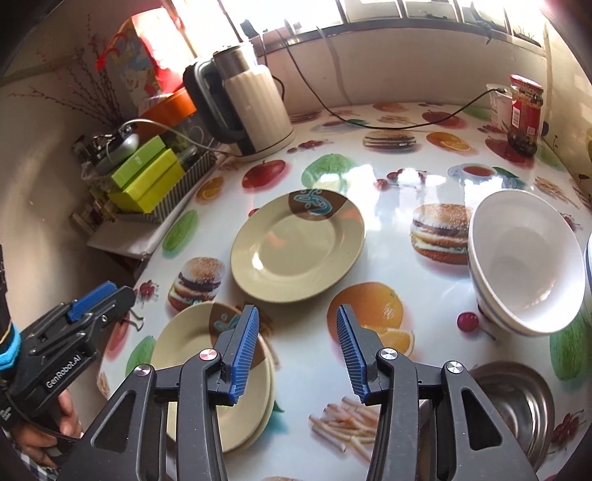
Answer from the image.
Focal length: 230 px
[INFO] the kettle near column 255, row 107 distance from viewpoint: 13.7 inches.
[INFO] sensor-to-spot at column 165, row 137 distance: 18.4 inches.
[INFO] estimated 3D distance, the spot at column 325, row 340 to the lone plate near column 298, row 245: 4.1 inches.
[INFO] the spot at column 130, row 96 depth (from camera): 16.5 inches.
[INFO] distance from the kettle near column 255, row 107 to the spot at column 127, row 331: 17.2 inches.
